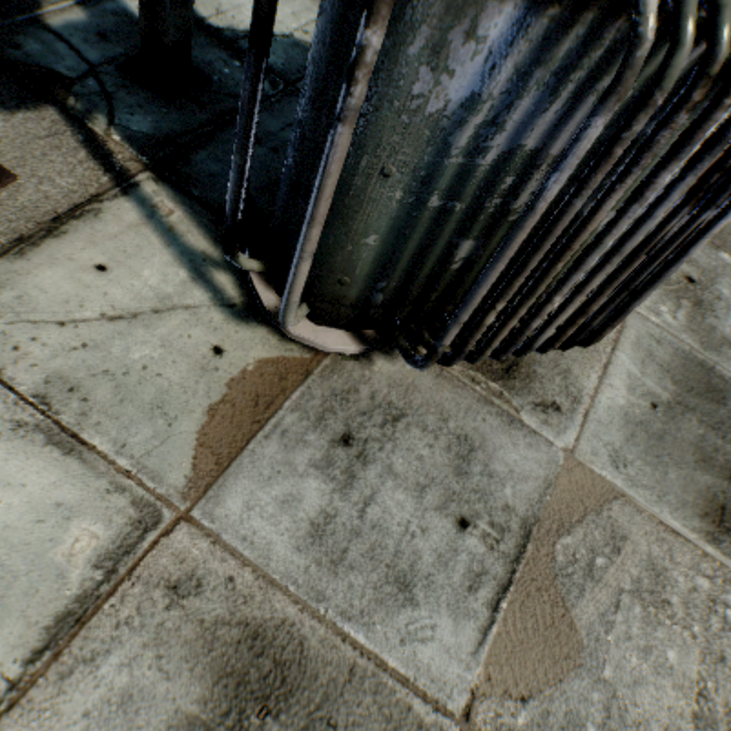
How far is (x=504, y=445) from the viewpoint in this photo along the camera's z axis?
422 centimetres

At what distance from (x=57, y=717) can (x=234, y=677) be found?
788mm

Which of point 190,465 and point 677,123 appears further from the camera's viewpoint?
point 190,465

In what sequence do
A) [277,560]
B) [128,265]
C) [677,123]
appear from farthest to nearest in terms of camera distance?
1. [128,265]
2. [277,560]
3. [677,123]

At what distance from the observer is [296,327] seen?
13.2ft

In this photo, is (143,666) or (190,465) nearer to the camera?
(143,666)

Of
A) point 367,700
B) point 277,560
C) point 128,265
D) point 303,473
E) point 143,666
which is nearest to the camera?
point 143,666

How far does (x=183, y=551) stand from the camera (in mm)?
3199

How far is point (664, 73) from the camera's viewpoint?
2.21 m

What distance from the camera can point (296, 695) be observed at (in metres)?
2.99

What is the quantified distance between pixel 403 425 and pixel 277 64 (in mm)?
4204

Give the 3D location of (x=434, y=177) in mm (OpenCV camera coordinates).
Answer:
(366, -990, 3065)

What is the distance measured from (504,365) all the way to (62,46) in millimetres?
4766

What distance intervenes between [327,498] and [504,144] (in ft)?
7.44

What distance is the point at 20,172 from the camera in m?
4.28

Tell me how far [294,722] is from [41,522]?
5.43 feet

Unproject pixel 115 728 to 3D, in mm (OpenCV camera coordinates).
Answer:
(-1146, 1666, 2705)

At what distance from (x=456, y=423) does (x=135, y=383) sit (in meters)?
2.18

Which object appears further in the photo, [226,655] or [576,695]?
[576,695]

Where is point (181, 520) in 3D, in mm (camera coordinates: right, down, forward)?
(-1030, 868, 3283)

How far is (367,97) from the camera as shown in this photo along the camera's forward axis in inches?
109

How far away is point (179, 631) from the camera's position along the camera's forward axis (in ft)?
9.80

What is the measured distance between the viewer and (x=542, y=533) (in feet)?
12.9
